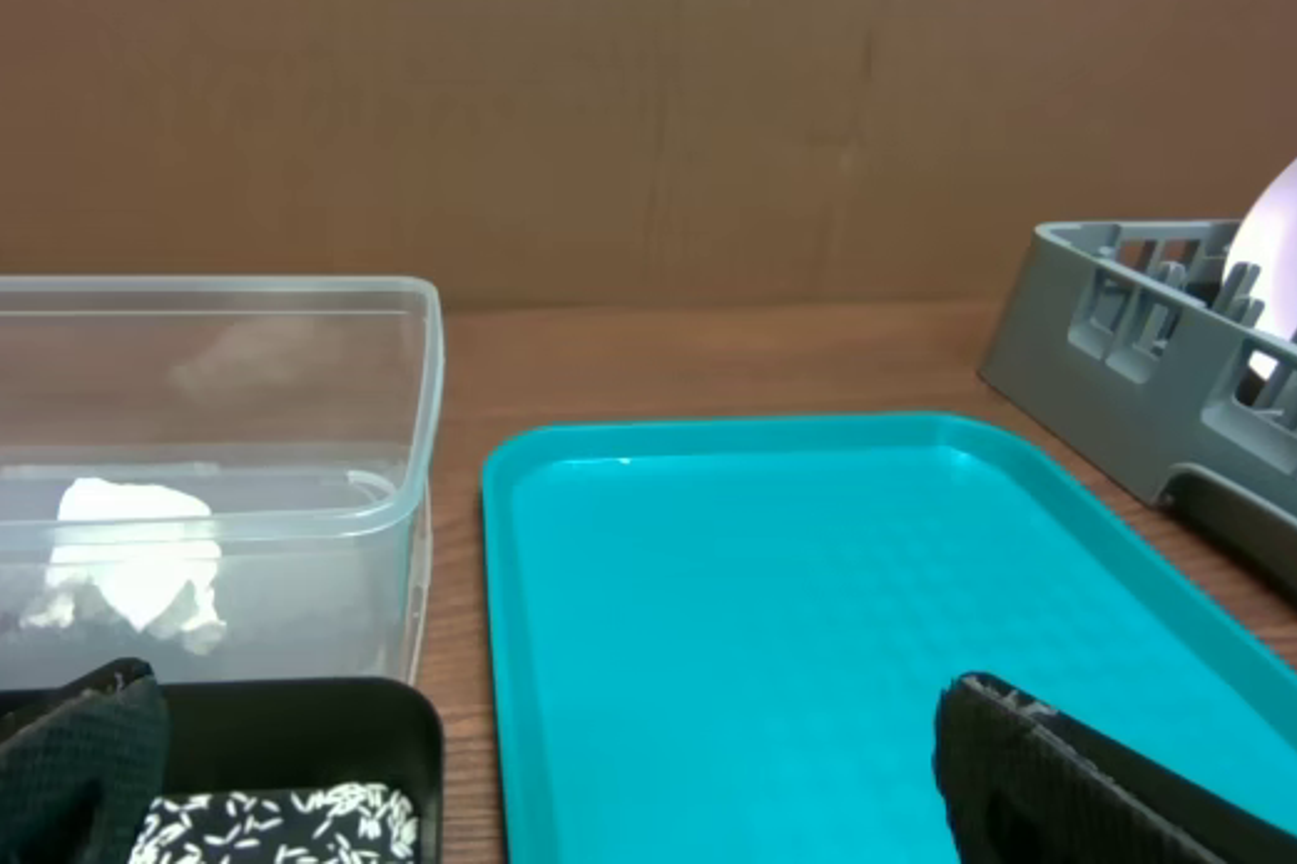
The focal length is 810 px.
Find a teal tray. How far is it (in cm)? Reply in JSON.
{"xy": [760, 573], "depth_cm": 36.3}
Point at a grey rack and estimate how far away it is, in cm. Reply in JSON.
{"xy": [1126, 344], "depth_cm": 44.5}
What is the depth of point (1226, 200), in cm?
65.4
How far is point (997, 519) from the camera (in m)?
0.401
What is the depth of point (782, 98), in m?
0.561
